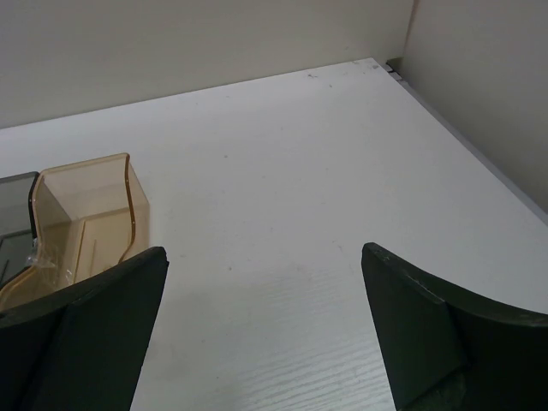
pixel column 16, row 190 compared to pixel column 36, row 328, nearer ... pixel column 36, row 328
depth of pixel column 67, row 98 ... 47.0 cm
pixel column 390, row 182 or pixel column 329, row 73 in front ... pixel column 390, row 182
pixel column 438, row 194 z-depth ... 33.5 cm
